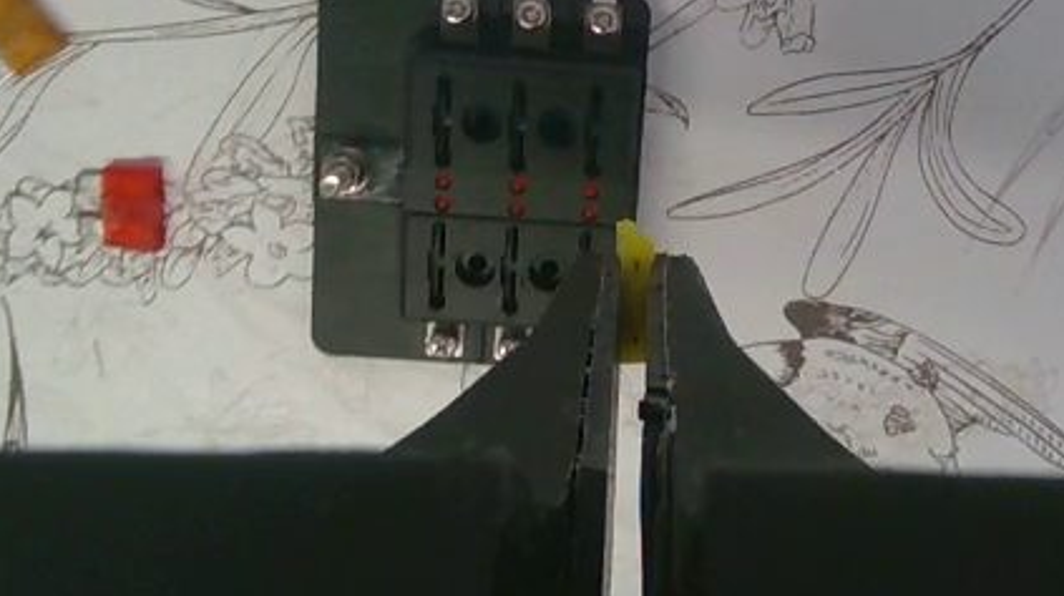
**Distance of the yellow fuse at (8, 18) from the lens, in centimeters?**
around 21.0 cm

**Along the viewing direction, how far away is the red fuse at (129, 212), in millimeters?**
around 217 mm

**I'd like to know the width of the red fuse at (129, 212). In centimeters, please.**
around 1.4 cm

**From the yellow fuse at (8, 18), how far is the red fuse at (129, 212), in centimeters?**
around 4.8 cm

